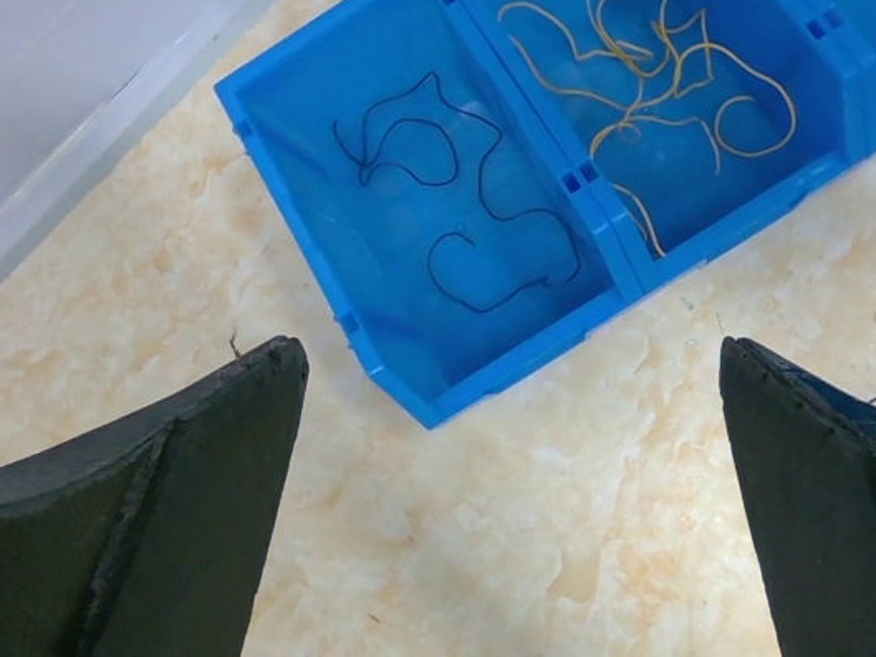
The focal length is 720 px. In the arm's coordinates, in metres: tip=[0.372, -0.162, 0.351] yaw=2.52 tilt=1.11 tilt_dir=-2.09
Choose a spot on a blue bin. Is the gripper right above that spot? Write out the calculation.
Blue bin: at (499, 201)
Where the gripper would land: (613, 401)
Error right in the image ≈ -0.073 m
Error up in the image ≈ 0.137 m
Image right, in the arm's axes = (cos(yaw), sin(yaw)) = (cos(2.52), sin(2.52)) = (-0.813, 0.582)
Image up, in the arm's axes = (-sin(yaw), cos(yaw)) = (-0.582, -0.813)
Move = error right × image right + error up × image up = -0.073 × (-0.813, 0.582) + 0.137 × (-0.582, -0.813) = (-0.020, -0.154) m
Target = tip + move = (0.372, -0.162) + (-0.020, -0.154) = (0.352, -0.316) m
Length of the move = √((-0.020)² + (-0.154)²) = 0.155 m
Lined up (within 0.02 m)? 0.155 ≥ 0.02, so no
